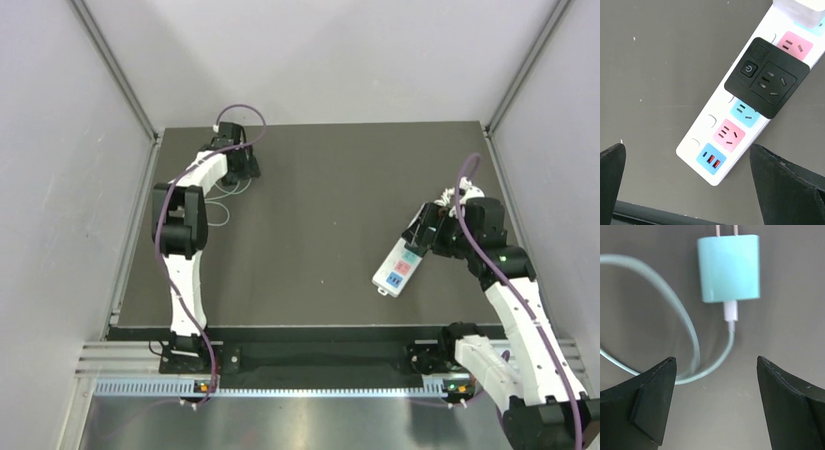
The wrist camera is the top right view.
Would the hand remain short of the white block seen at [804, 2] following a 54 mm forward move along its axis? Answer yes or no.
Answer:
Yes.
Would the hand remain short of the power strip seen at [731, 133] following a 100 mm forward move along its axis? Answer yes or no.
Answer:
No.
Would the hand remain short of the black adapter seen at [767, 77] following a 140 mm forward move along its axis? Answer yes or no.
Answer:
No.
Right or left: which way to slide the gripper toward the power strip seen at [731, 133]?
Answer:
Right.
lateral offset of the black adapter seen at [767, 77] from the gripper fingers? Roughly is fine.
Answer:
Right: 0.07 m.
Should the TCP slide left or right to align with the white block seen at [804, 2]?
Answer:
Right.
